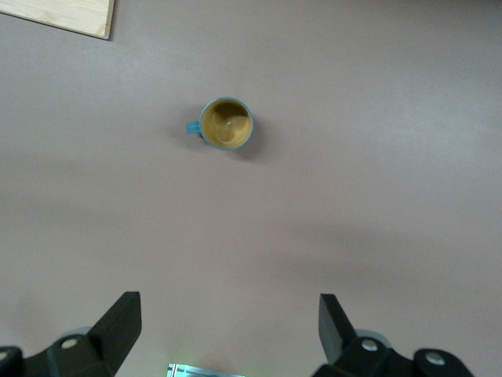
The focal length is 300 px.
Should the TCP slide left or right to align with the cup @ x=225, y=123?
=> left
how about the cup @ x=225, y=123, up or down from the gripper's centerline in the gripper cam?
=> up
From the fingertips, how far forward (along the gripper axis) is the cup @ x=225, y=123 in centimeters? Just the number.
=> 41.6
